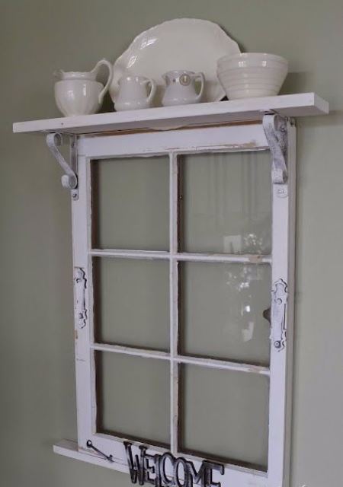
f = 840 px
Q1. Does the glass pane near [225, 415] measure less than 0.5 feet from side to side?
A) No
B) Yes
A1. A) No

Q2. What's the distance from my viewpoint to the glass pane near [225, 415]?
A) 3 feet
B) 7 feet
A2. B) 7 feet

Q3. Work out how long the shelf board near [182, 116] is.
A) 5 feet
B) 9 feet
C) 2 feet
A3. C) 2 feet

